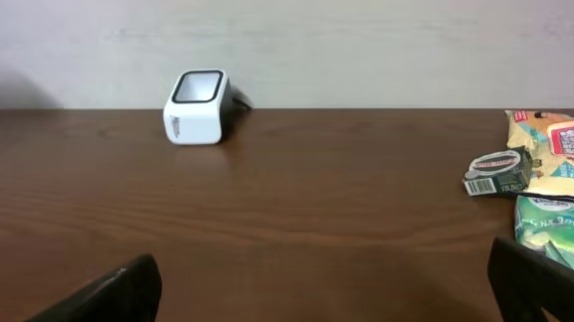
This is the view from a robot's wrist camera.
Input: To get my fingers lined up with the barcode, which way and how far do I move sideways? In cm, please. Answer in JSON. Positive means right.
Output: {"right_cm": 18.5}
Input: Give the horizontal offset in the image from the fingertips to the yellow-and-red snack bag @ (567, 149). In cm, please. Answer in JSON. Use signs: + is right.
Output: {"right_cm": 29.4}
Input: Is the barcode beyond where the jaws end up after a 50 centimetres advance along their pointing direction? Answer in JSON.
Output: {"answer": false}
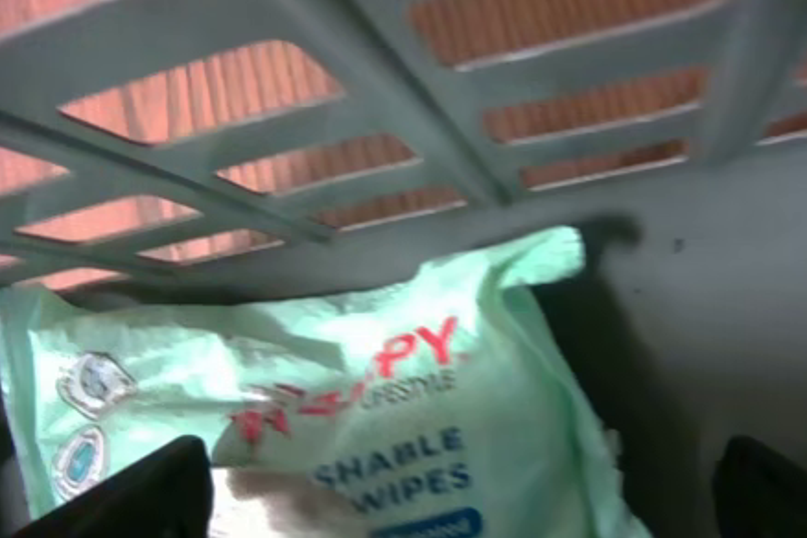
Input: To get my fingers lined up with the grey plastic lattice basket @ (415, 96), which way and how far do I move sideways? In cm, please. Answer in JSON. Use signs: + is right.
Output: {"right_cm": -0.3}
